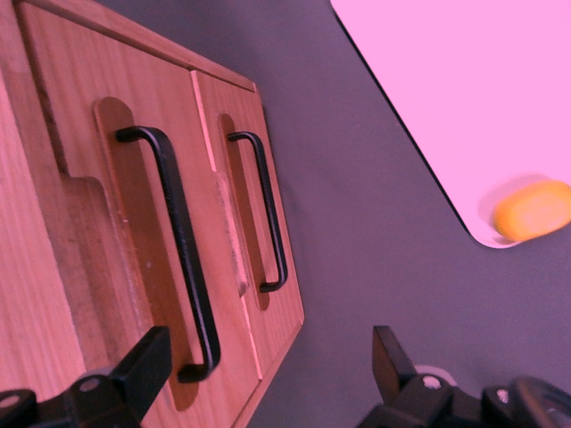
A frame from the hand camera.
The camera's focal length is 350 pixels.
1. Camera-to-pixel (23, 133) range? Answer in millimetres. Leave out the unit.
161
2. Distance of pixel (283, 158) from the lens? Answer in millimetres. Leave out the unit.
475
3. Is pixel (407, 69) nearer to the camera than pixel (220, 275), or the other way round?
pixel (220, 275)
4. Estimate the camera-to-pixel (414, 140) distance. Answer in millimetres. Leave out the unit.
418
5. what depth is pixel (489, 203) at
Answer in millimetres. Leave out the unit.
402
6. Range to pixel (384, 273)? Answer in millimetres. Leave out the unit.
461
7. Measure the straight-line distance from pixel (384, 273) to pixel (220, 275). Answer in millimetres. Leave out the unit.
244
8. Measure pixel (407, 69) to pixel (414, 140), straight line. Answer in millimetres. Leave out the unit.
83
